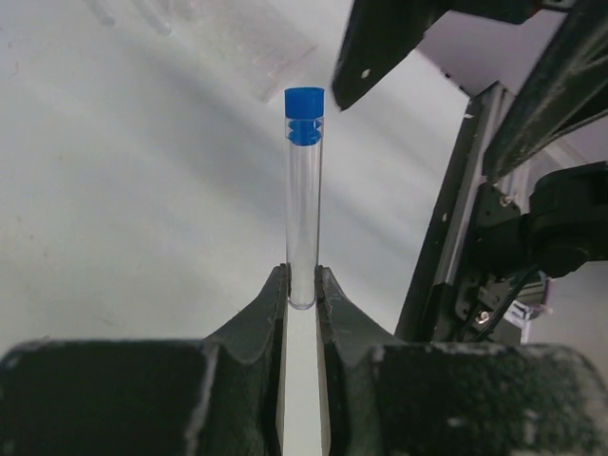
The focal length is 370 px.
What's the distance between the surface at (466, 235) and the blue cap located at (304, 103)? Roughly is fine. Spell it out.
Thirty-seven centimetres
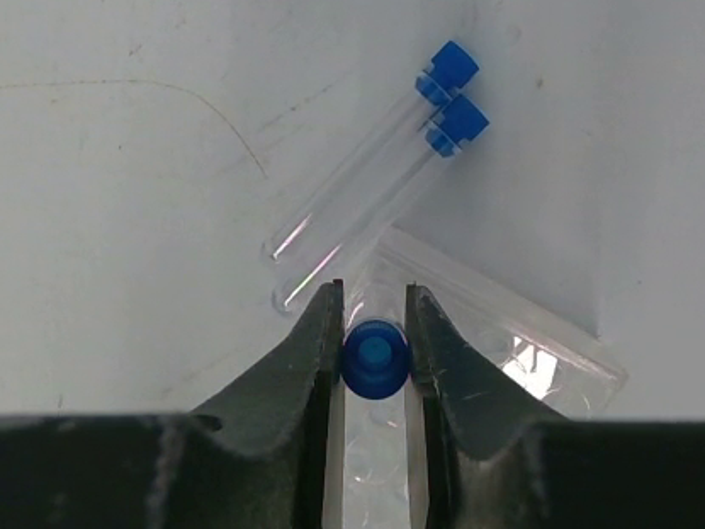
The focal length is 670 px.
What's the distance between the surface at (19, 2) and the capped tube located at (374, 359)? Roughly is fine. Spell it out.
Eighteen centimetres
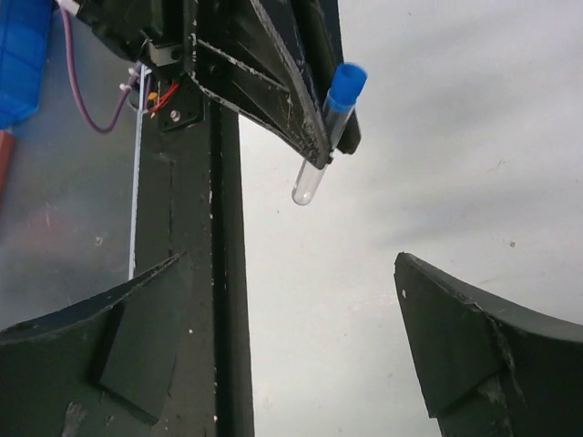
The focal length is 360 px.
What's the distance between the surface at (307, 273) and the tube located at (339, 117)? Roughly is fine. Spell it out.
Twenty-two centimetres
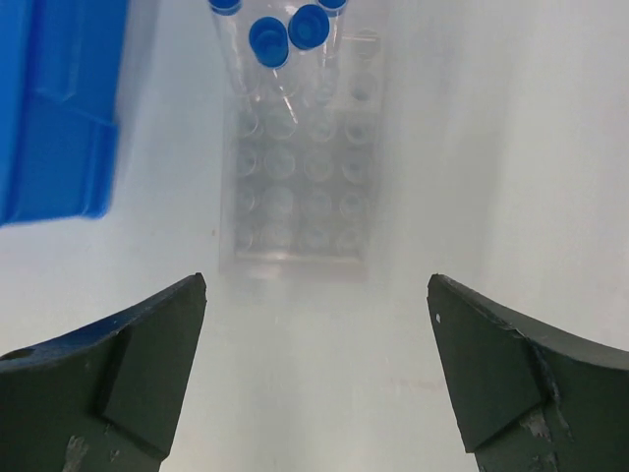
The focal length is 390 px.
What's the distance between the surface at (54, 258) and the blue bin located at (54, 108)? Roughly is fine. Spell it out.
Eleven centimetres
